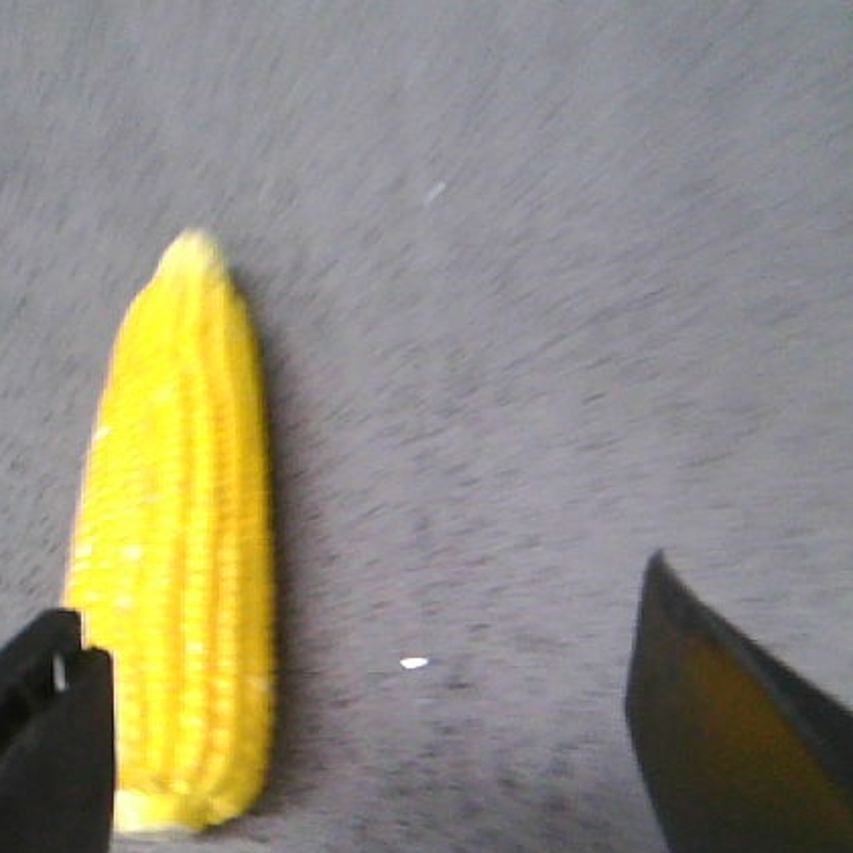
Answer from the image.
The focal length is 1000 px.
Q1. Teleop here, how wide is the corn at pixel (169, 575) so I can set the jaws (centimeters)?
A1. 5.0 cm

Q2. Give the depth of the corn at pixel (169, 575) relative to the camera. (in centimeters)
A2. 23.8 cm

